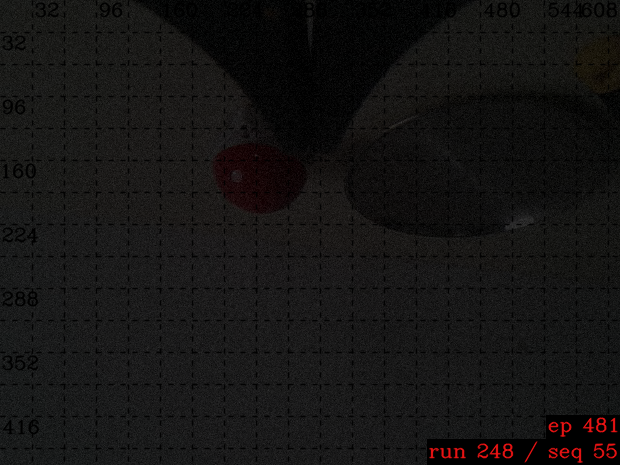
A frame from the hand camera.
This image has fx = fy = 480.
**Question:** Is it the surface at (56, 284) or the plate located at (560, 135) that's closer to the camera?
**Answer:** the plate located at (560, 135)

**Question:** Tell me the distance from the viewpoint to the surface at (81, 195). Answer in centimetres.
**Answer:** 62.7 centimeters

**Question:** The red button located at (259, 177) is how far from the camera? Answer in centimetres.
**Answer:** 43.2 centimeters

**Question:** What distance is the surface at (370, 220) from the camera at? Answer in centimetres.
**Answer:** 59.6 centimeters

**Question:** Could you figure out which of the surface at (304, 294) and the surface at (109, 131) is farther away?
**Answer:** the surface at (304, 294)

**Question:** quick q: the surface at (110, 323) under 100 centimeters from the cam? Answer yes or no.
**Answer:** yes

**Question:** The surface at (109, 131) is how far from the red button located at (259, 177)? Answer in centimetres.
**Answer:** 18.2 centimeters

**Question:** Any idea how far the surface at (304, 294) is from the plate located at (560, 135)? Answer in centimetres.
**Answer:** 38.6 centimeters

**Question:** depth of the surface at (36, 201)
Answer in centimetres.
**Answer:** 64.8 centimeters

